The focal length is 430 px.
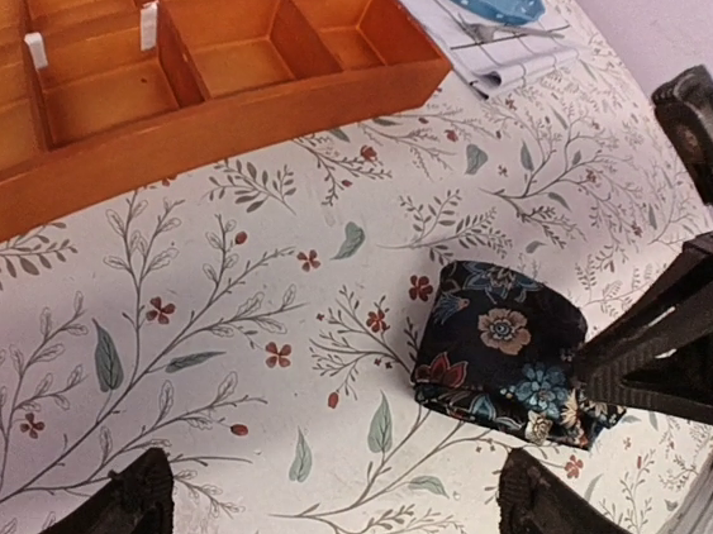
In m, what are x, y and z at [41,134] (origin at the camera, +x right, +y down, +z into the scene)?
(-0.145, -0.061, 0.156)

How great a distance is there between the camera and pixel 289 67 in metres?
0.271

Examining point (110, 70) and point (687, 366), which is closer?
point (687, 366)

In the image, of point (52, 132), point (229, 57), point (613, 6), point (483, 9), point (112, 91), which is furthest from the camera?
point (613, 6)

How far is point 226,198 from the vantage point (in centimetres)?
22.8

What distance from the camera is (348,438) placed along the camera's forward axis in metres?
0.208

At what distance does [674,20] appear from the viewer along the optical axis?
1.573ft

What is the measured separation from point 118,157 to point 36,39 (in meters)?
0.092

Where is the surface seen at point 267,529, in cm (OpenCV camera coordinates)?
(-4.1, 12.6, 17.8)

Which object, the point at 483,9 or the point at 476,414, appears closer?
the point at 476,414

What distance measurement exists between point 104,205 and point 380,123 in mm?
187

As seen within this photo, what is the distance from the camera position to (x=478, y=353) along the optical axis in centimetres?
19.4

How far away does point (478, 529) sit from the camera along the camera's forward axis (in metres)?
0.214

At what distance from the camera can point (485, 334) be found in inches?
7.79

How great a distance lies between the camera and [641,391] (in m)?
0.146

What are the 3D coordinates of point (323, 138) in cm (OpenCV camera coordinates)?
(-2.1, -8.2, 26.6)

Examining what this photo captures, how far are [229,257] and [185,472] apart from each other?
0.110 metres

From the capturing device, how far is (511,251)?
292 millimetres

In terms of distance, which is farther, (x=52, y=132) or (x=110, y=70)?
(x=110, y=70)

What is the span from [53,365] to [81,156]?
9.9 centimetres

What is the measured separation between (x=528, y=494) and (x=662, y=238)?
1.445 ft

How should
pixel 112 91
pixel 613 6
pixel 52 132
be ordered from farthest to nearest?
pixel 613 6 > pixel 112 91 > pixel 52 132

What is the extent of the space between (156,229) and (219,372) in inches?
3.19
